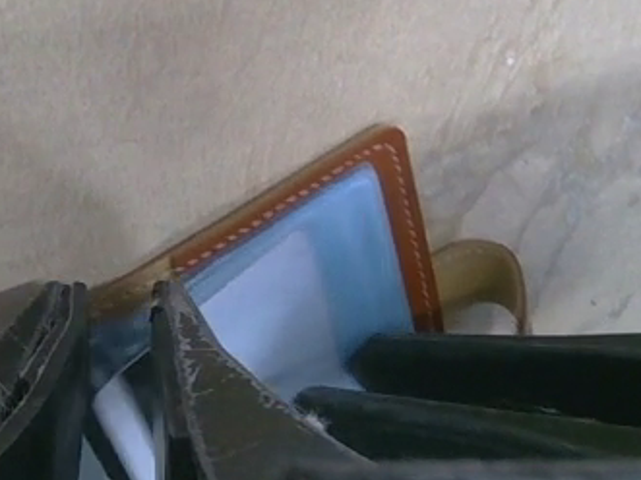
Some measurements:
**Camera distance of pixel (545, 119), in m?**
It's 0.215 m away.

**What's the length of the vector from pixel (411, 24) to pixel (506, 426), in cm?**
8.0 cm or so.

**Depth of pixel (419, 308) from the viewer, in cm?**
That's 20.6 cm.

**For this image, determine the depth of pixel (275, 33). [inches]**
6.1 in from the camera.

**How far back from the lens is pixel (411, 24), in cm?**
Depth: 17.5 cm.

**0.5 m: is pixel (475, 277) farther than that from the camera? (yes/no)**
no

